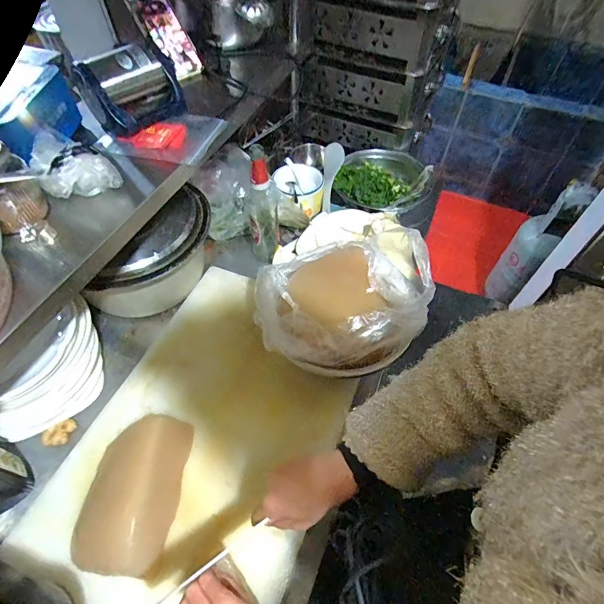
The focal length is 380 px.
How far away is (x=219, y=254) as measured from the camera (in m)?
0.882

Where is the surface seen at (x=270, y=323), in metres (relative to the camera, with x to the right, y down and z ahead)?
(-0.054, 0.036, 0.641)

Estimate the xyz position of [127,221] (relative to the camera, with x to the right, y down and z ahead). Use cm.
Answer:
(-27.6, -12.8, 59.5)

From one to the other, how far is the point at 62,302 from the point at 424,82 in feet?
2.883

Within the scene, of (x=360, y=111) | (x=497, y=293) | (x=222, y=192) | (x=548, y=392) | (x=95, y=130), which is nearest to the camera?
(x=548, y=392)

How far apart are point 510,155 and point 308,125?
70.70 inches

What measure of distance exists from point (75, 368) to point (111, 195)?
0.289 meters

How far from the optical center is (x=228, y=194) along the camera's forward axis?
2.652ft

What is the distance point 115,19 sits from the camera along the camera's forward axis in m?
0.828

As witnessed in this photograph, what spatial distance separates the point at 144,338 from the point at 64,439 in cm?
22.2

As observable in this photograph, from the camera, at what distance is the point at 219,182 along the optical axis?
809 mm

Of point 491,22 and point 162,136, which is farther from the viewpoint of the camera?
point 491,22

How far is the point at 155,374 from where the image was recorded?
69.0 cm

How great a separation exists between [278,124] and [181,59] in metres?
0.300

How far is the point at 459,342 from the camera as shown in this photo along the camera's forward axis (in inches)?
16.20

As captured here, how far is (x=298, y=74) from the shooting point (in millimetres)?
938

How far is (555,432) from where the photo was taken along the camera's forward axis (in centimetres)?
24.9

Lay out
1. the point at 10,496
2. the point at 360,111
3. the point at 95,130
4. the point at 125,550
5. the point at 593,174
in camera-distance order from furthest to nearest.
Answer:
the point at 593,174 → the point at 360,111 → the point at 95,130 → the point at 10,496 → the point at 125,550

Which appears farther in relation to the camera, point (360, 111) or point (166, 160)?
point (360, 111)

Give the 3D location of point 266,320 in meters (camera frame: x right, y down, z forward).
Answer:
(-0.062, 0.031, 0.645)

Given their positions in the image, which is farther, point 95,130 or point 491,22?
point 491,22

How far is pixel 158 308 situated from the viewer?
2.453 feet

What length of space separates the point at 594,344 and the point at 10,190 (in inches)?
24.52
